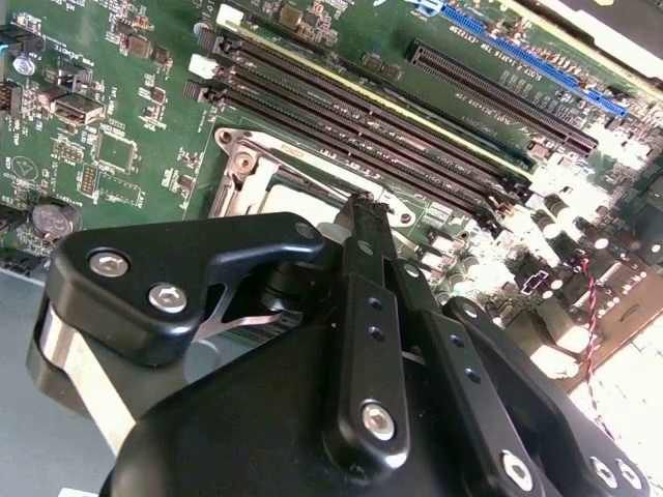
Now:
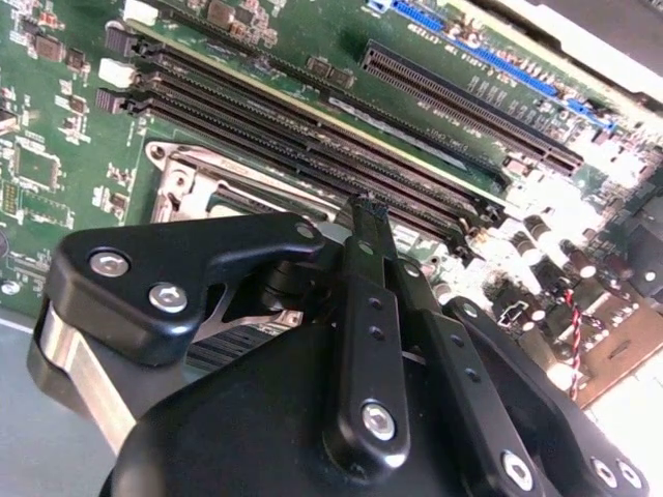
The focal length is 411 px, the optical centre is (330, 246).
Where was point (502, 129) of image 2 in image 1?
[530, 116]
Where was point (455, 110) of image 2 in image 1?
[489, 99]
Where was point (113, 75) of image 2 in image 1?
[200, 68]
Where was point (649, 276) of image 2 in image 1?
[654, 248]
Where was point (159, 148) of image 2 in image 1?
[226, 134]
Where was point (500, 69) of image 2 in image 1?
[528, 65]
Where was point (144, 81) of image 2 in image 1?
[224, 73]
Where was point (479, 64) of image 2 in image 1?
[509, 60]
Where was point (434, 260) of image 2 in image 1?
[464, 235]
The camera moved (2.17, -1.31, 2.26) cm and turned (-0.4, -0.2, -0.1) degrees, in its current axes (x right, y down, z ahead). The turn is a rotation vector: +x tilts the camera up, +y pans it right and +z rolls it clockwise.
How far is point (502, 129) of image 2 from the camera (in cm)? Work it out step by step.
Match in image 1: (530, 116)
Lens distortion: small
Without the rotation = (530, 116) rotated by (0.4, 0.2, 0.1) degrees = (532, 113)
Parallax in x = 532 - 502 = 30 px
Pixels from centre = 532 - 330 = 202 px
Depth = (focal length * move right - pixels from centre * move ahead) / parallax = (411 * 2.17 - 202 * 2.26) / 30 = (891.87 - 456.52) / 30 = 435.35 / 30 = 14.5 cm
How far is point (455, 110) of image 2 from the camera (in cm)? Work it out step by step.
Match in image 1: (489, 99)
Lens distortion: small
Without the rotation = (489, 99) rotated by (0.4, 0.2, 0.1) degrees = (491, 96)
Parallax in x = 491 - 455 = 36 px
Pixels from centre = 491 - 330 = 161 px
Depth = (focal length * move right - pixels from centre * move ahead) / parallax = (411 * 2.17 - 161 * 2.26) / 36 = (891.87 - 363.86) / 36 = 528.01 / 36 = 14.7 cm
